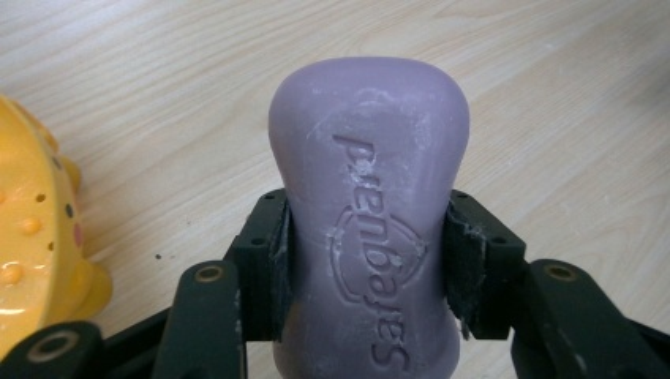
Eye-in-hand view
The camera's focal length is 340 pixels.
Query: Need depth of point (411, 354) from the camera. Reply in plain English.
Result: I'd say 72 mm.
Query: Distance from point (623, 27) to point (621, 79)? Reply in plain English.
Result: It comes to 59 mm.
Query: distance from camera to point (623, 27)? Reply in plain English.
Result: Approximately 294 mm.
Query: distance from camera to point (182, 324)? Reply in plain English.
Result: Close to 54 mm.
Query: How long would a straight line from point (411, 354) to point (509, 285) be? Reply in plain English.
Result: Around 25 mm.
